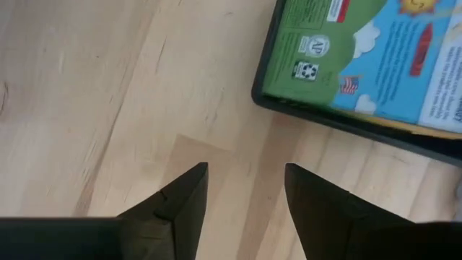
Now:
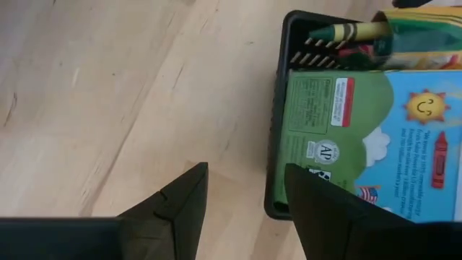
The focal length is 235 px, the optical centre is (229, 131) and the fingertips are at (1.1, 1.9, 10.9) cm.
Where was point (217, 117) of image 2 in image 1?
[203, 90]
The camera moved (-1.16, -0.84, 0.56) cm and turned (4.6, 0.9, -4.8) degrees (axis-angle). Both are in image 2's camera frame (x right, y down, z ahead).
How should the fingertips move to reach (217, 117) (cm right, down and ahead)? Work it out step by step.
Same point in image 1: (203, 90)
Lens distortion: small
Without the rotation = (203, 90) rotated by (-4.6, -0.9, 4.8) degrees = (202, 107)
Shift in x = 202 − 217 = -15 px
Pixels from centre = 202 − 229 = -27 px
Depth = (focal length × move right − pixels from centre × move ahead) ÷ shift = (235 × (-1.16) − (-27) × 0.56) ÷ (-15) = (-272.6 − (-15.12)) ÷ (-15) = -257.48 ÷ (-15) = 17.2 cm
Right of the camera = (x − centre x) × depth ÷ focal length = (217 − 229) × 17.2 ÷ 235 = -0.9 cm
Down from the camera = (y − centre y) × depth ÷ focal length = (117 − 131) × 17.2 ÷ 235 = -1.0 cm
Offset = (right, down, depth) − fingertips = (-0.9, -1.0, 17.2) − (1.1, 1.9, 10.9) = (-2.0, -2.9, 6.3) cm
Between the fingers? no
